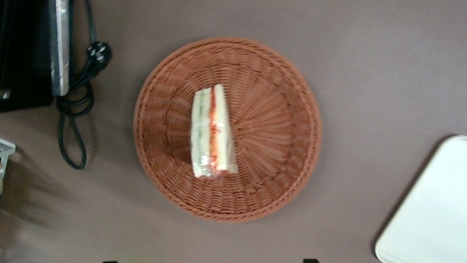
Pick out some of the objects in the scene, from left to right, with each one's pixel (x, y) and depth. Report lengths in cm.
1. wrapped sandwich: [212, 144]; 44.0 cm
2. brown wicker basket: [275, 117]; 51.1 cm

